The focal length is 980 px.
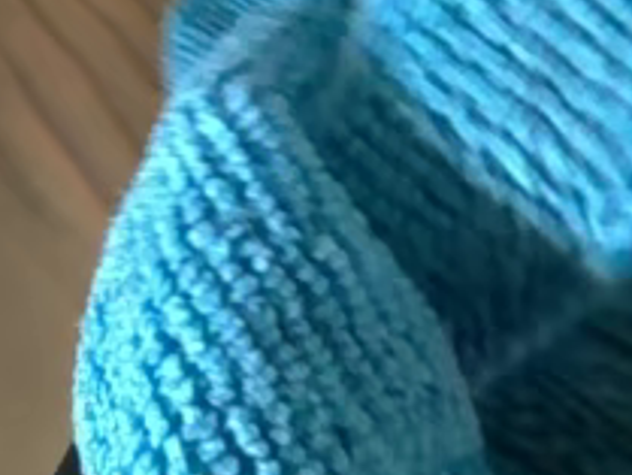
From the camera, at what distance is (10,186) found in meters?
0.23

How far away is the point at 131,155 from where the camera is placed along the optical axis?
8.31 inches

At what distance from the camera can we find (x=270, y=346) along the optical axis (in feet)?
0.25

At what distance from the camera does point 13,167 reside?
0.23 meters

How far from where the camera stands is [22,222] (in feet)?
0.76

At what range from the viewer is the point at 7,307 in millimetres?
234

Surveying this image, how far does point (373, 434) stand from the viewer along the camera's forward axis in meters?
0.07
